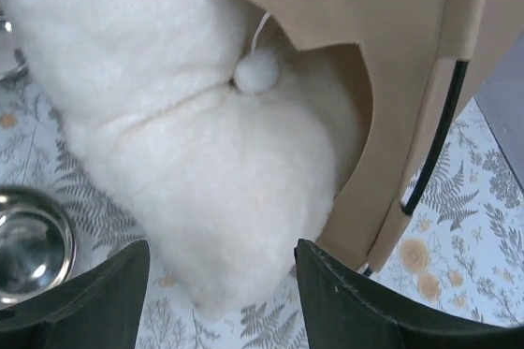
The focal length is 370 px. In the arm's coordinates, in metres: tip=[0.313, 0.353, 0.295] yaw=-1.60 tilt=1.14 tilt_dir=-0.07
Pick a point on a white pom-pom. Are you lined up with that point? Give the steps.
White pom-pom: pixel (257, 69)
Spot straight below the gripper: (207, 273)
Error right in the image ≈ 0.042 m
Error up in the image ≈ 0.177 m
Image right, in the arm's axes = (cos(yaw), sin(yaw)) = (cos(-1.60), sin(-1.60)) = (-0.029, -1.000)
Image up, in the arm's axes = (-sin(yaw), cos(yaw)) = (1.000, -0.029)
Move = error right × image right + error up × image up = 0.042 × (-0.029, -1.000) + 0.177 × (1.000, -0.029) = (0.176, -0.047) m
New position = tip + move = (0.313, 0.353) + (0.176, -0.047) = (0.489, 0.306) m
Length of the move = √(0.176² + (-0.047)²) = 0.182 m
Lined up (within 0.02 m)? 0.182 ≥ 0.02, so no
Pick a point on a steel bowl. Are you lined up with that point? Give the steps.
Steel bowl: pixel (4, 248)
Spot straight below the gripper: (207, 273)
Error right in the image ≈ -0.220 m
Error up in the image ≈ 0.034 m
Image right, in the arm's axes = (cos(yaw), sin(yaw)) = (cos(-1.60), sin(-1.60)) = (-0.029, -1.000)
Image up, in the arm's axes = (-sin(yaw), cos(yaw)) = (1.000, -0.029)
Move = error right × image right + error up × image up = -0.220 × (-0.029, -1.000) + 0.034 × (1.000, -0.029) = (0.040, 0.219) m
New position = tip + move = (0.313, 0.353) + (0.040, 0.219) = (0.353, 0.572) m
Length of the move = √(0.040² + 0.219²) = 0.223 m
Lined up (within 0.02 m)? 0.223 ≥ 0.02, so no
